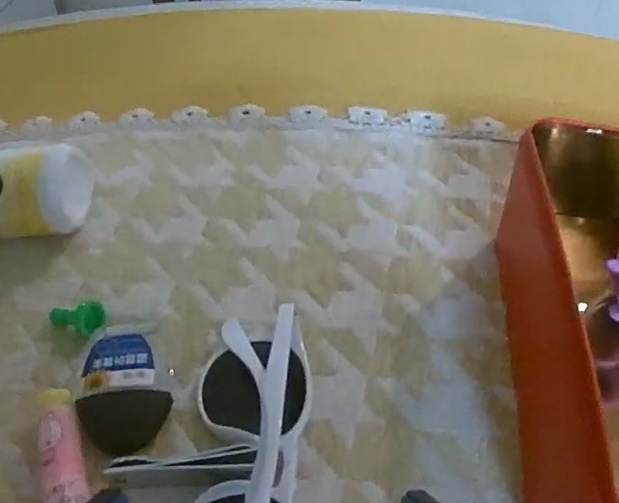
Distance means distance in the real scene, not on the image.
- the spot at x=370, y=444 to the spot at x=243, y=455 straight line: 5 cm
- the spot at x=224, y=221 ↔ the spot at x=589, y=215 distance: 18 cm
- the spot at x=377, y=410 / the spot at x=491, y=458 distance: 5 cm
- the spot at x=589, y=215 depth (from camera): 28 cm
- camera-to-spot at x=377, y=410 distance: 22 cm
